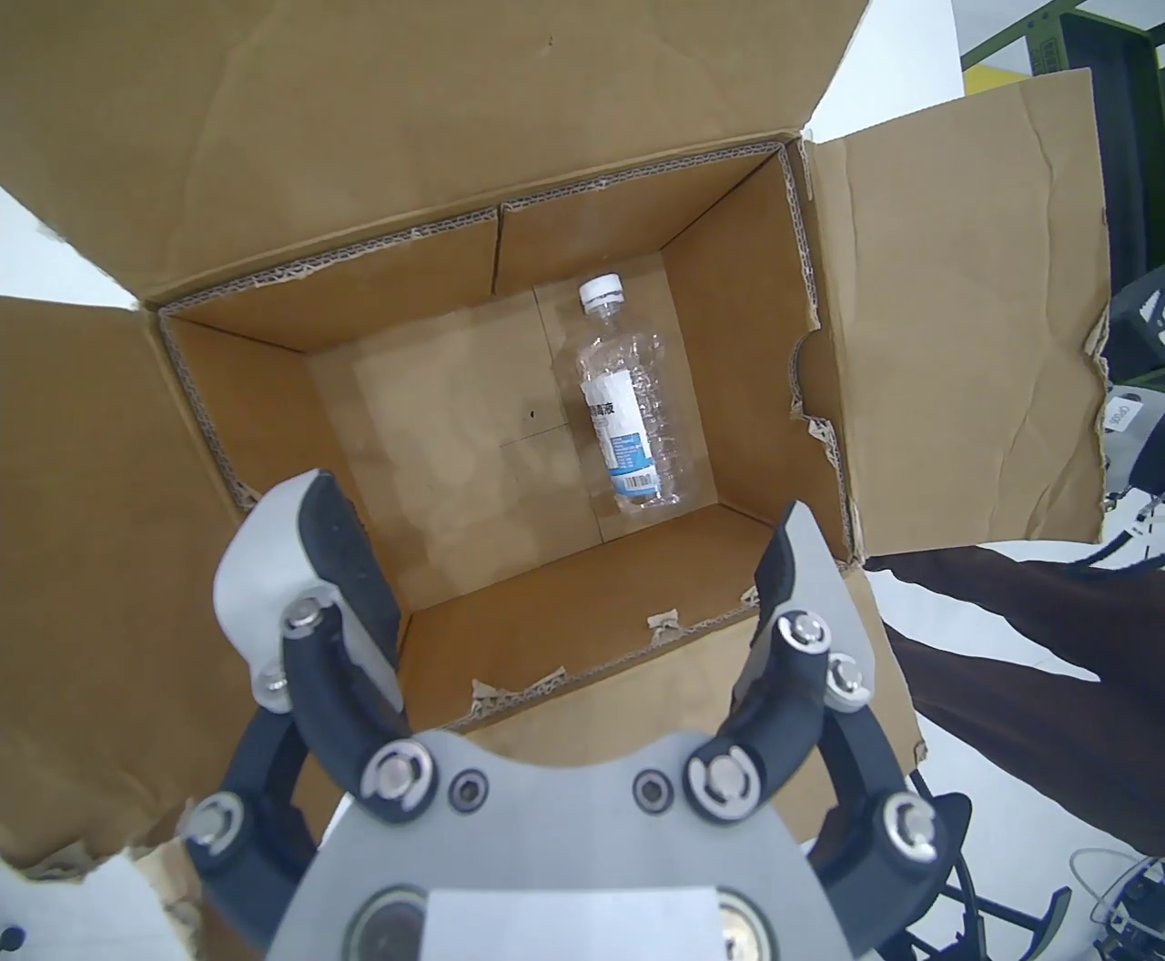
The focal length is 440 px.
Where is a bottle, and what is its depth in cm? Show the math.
Pixel: (621, 359)
Opposite edges: (586, 401), (660, 388)
Size in the image = sqrt((660 - 586)^2 + (401 - 388)^2) = 75 px
Real size ≈ 5.3 cm
Distance = focal length * real size / size in the image = 440 * 5.3 / 75 = 31.1 cm
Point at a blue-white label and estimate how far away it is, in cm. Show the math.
Pixel: (616, 419)
Opposite edges: (604, 375), (637, 495)
Size in the image = sqrt((637 - 604)^2 + (495 - 375)^2) = 124 px
Real size ≈ 9.0 cm
Distance = focal length * real size / size in the image = 440 * 9.0 / 124 = 31.9 cm
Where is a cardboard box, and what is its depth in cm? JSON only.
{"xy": [353, 218], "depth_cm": 16.8}
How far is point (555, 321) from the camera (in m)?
0.345
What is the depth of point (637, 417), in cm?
30.6
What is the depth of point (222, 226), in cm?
15.0
